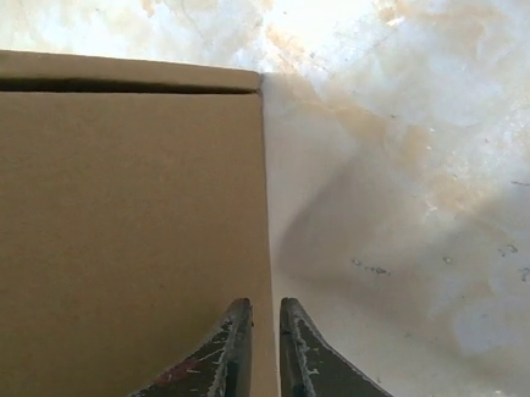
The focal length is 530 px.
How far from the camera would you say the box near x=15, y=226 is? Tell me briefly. Around 9.9 centimetres.
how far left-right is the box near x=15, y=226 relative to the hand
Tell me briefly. Around 4.6 centimetres to the left.
